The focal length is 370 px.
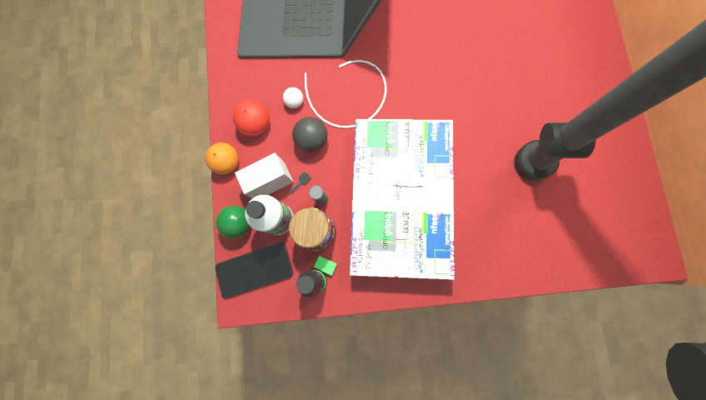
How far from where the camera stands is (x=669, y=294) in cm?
139.7

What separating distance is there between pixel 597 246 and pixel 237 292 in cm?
70.3

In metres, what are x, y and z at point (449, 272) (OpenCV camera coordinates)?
(0.174, 0.129, 0.660)

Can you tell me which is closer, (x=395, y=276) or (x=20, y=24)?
(x=395, y=276)

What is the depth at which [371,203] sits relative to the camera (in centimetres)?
69.3

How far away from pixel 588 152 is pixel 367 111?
0.413m

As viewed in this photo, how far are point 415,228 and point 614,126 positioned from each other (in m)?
0.336

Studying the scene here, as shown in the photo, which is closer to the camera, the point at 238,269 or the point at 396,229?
the point at 396,229

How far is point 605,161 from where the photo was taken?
0.725 meters

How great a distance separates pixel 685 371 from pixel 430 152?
0.474 meters

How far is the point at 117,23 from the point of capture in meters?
1.812

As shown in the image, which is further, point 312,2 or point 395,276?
point 312,2

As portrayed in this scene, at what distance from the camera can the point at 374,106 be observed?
785 mm

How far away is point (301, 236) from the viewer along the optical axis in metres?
0.653

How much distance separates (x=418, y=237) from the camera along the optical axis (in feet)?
2.215

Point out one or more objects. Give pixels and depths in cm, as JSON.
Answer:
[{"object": "cylinder", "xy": [318, 195], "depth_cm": 68.6}, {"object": "ball", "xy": [232, 222], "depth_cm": 70.0}]

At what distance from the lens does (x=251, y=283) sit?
73.3cm

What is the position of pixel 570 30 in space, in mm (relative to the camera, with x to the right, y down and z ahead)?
(462, -359, 778)
